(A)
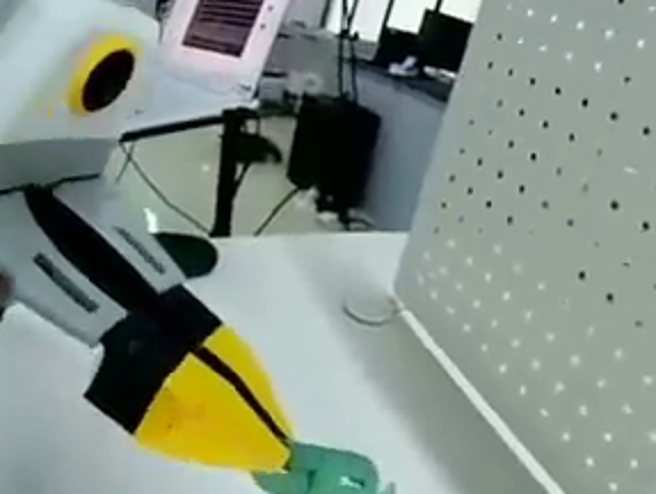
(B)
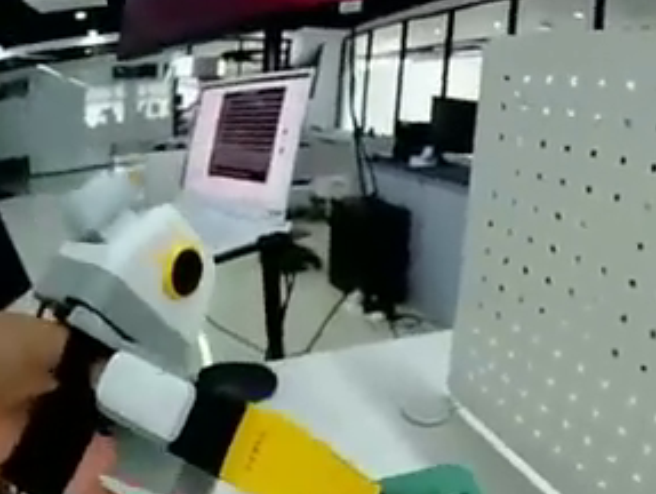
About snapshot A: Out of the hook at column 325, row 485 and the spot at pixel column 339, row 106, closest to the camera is the hook at column 325, row 485.
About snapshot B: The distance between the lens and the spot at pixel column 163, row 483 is sixteen centimetres.
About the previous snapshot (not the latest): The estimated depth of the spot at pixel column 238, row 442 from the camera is fourteen centimetres.
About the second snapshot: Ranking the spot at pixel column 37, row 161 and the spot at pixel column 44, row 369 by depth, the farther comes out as the spot at pixel column 37, row 161.
